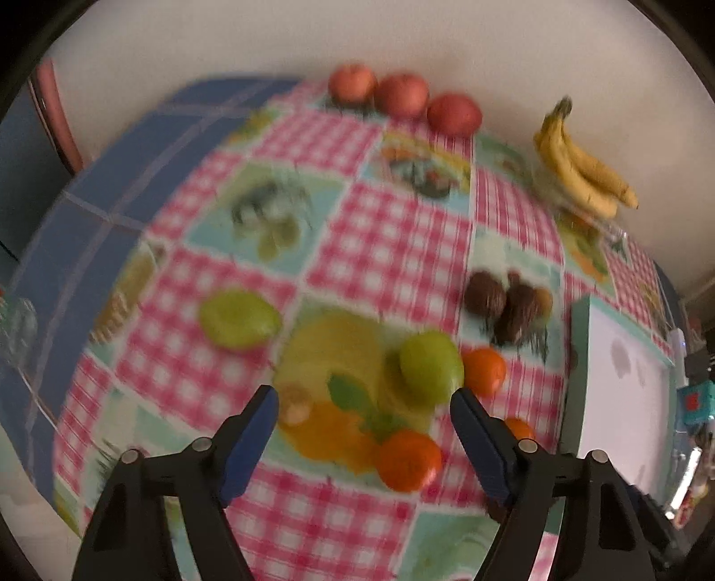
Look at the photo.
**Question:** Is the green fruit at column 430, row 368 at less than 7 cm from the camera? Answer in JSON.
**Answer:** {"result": false}

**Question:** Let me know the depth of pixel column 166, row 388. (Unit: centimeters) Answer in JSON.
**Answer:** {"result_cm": 15.4}

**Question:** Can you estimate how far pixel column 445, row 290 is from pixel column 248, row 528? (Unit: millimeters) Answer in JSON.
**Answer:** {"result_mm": 233}

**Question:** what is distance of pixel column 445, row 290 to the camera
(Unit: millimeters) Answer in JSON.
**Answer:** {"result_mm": 218}

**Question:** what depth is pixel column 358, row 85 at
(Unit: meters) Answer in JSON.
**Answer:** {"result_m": 0.283}

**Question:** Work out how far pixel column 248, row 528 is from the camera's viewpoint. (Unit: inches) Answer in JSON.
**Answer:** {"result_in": 5.0}

